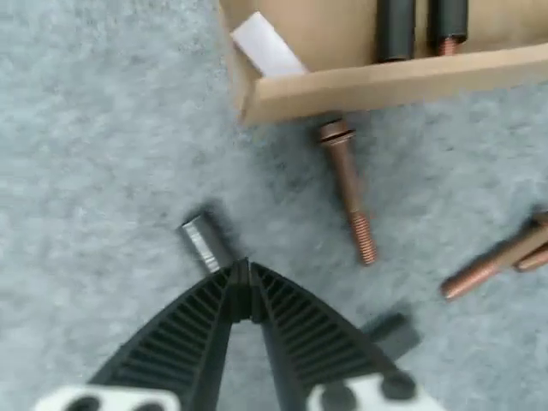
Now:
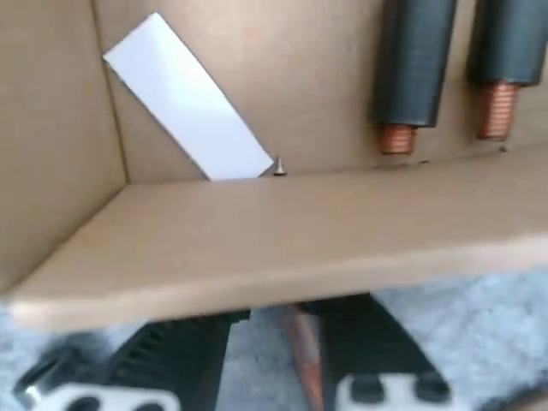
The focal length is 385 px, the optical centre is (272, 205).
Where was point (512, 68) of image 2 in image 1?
[448, 28]
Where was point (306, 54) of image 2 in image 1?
[335, 31]
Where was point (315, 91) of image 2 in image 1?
[341, 51]
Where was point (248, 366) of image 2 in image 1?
[312, 230]
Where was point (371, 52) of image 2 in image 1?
[370, 29]
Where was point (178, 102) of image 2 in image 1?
[267, 59]
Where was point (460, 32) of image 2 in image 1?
[418, 16]
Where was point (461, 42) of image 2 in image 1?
[420, 22]
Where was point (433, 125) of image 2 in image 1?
[410, 60]
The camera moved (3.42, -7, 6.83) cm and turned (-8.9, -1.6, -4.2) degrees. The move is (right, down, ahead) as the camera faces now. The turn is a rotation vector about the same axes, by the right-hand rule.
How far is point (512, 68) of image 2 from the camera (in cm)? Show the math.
Same point in image 1: (448, 28)
Lens distortion: small
With the camera's turn undone = (448, 28) rotated by (8.9, 1.6, 4.2) degrees = (494, -38)
Parallax in y = -38 - 68 = -106 px
Pixels from centre = -38 - 205 = -243 px
Depth = (focal length × move down - pixels from centre × move ahead) / parallax = (385 × (-7) - (-243) × 6.83) / (-106) = (-2695 - (-1659.69)) / (-106) = -1035.31 / (-106) = 9.8 cm
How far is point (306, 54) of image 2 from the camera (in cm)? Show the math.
Same point in image 1: (335, 31)
Lens distortion: small
With the camera's turn undone = (335, 31) rotated by (8.9, 1.6, 4.2) degrees = (368, -42)
Parallax in y = -42 - 54 = -96 px
Pixels from centre = -42 - 205 = -247 px
Depth = (focal length × move down - pixels from centre × move ahead) / parallax = (385 × (-7) - (-247) × 6.83) / (-96) = (-2695 - (-1687.01)) / (-96) = -1007.99 / (-96) = 10.5 cm
